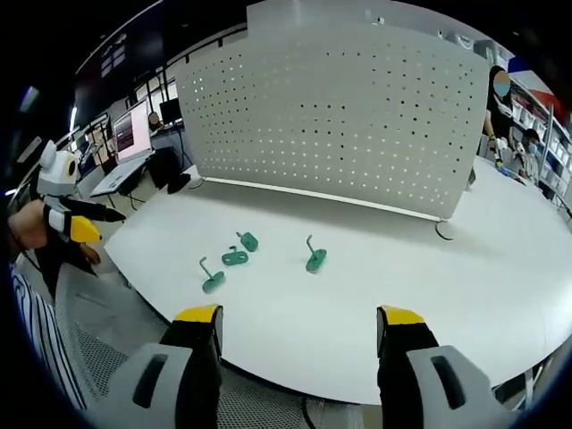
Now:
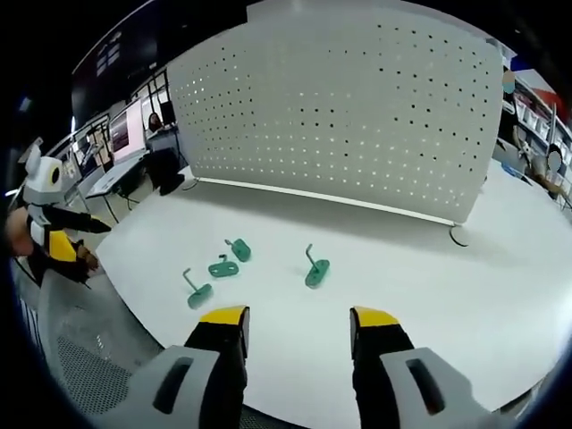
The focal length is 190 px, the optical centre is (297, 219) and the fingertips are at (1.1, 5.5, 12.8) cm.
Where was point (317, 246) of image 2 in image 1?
[316, 238]
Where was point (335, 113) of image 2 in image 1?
[332, 122]
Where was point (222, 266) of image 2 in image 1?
[234, 256]
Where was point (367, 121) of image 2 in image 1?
[360, 129]
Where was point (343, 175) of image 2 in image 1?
[339, 176]
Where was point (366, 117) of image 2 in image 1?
[360, 125]
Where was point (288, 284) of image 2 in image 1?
[291, 271]
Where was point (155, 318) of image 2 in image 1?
[170, 304]
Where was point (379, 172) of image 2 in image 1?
[370, 173]
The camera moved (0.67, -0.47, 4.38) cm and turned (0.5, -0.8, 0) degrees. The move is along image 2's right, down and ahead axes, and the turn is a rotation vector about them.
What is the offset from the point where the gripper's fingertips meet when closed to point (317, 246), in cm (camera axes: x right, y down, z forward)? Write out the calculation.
Same point in image 1: (316, 238)
Lens distortion: small
Corrected for the turn = (316, 238) rotated by (-0.5, 0.8, 0) degrees = (319, 240)
Shift in y = 240 - 246 = -6 px, too small to triangulate
Depth by eye ≈ 29.2 cm
Right of the camera = (x - centre x) × depth / focal length = (317 - 297) × 29.2 / 190 = 3.1 cm
Down from the camera = (y - centre y) × depth / focal length = (246 - 219) × 29.2 / 190 = 4.1 cm
Offset = (right, down, depth) - fingertips = (3.1, 4.1, 29.2) - (1.1, 5.5, 12.8) = (2.0, -1.4, 16.4) cm
Between the fingers? no
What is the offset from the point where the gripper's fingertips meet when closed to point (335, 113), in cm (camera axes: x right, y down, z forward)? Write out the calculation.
Same point in image 1: (332, 122)
Lens distortion: too large to triangulate
Depth by eye ≈ 26.6 cm
Right of the camera ≈ 6.1 cm
Down from the camera ≈ -17.0 cm
Offset = (right, down, depth) - fingertips = (6.1, -17.0, 26.6) - (1.1, 5.5, 12.8) = (5.0, -22.5, 13.8) cm
Between the fingers? no
